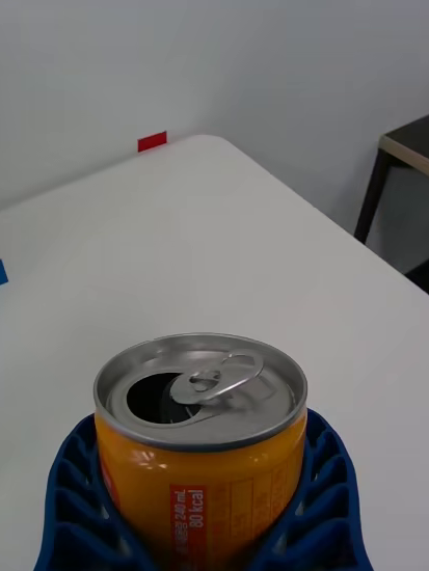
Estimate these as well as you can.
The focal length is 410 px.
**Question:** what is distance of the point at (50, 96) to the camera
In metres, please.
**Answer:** About 0.424 m.

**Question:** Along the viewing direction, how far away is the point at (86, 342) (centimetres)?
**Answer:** Roughly 35.4 cm.

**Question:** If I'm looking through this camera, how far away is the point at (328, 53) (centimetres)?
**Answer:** Close to 60.0 cm.

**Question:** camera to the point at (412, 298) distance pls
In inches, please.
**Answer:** Roughly 14.7 in.

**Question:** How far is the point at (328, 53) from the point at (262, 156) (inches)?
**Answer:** Approximately 6.9 in.

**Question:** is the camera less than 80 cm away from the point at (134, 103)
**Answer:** yes

